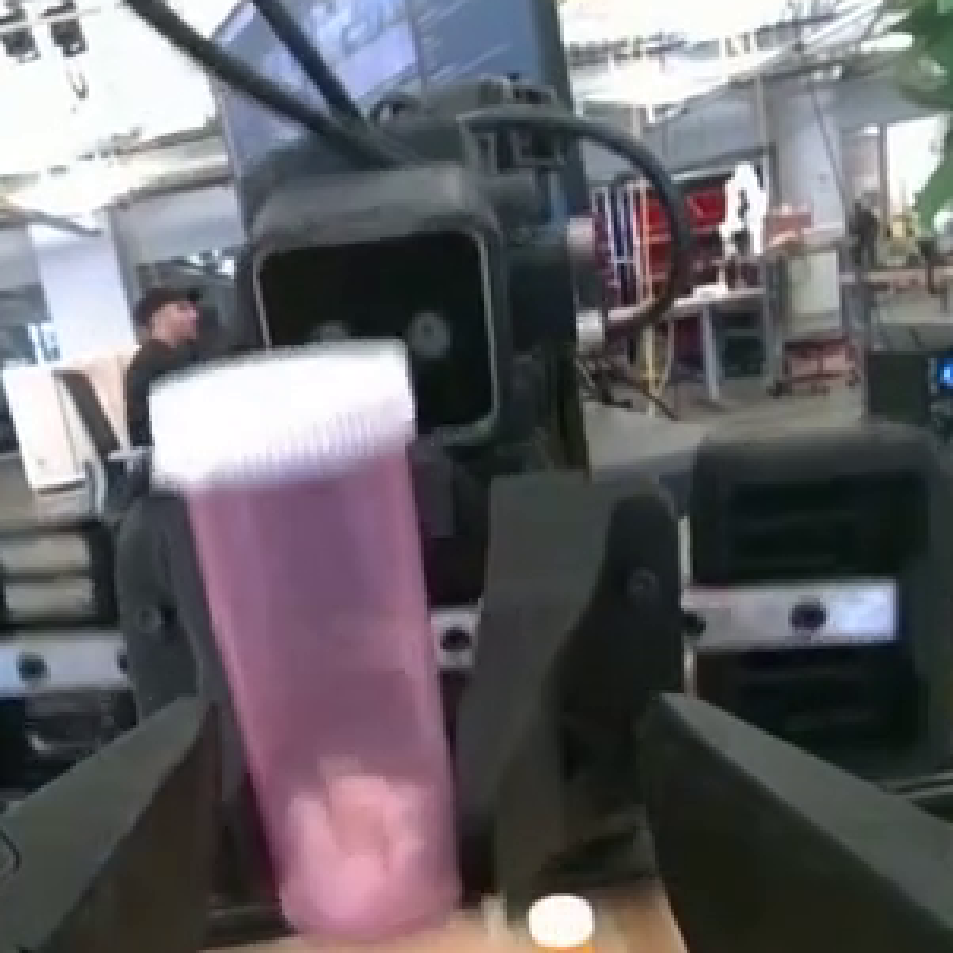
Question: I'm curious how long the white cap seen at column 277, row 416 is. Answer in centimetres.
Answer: 2.5 centimetres

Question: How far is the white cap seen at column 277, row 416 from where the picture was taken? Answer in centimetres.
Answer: 9.4 centimetres

